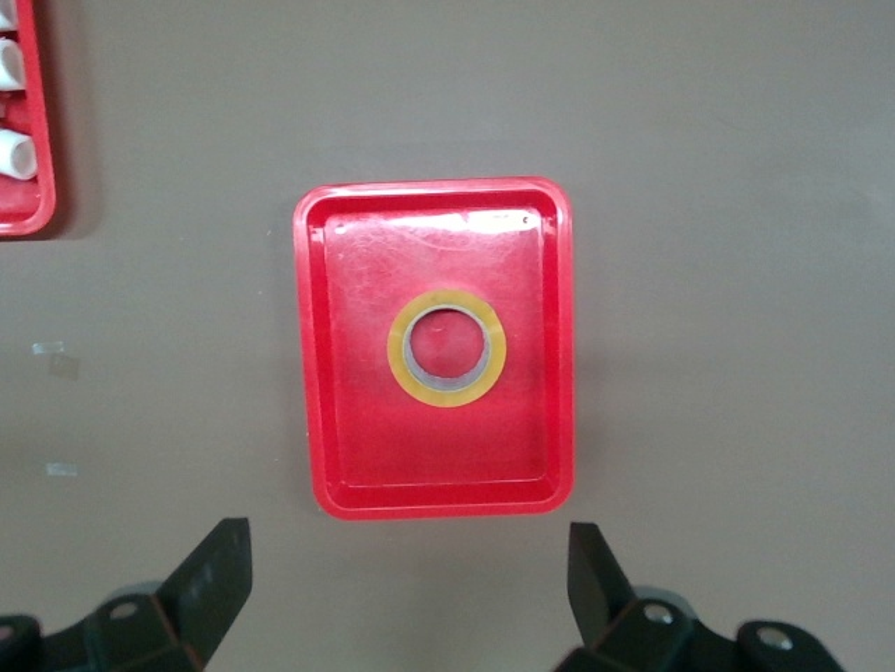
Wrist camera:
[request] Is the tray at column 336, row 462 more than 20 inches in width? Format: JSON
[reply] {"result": false}
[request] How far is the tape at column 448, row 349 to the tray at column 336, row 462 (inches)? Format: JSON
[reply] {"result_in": 6.5}
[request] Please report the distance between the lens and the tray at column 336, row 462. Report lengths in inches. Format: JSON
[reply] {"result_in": 22.1}
